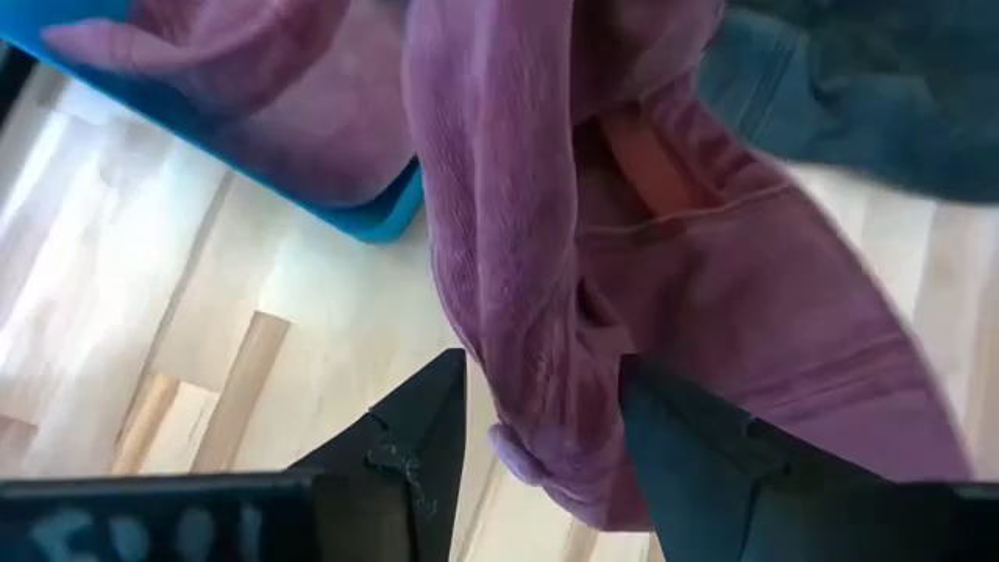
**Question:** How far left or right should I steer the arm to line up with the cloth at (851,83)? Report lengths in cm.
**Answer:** right by 21.9

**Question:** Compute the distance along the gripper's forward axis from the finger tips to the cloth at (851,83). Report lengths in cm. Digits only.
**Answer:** 26.1

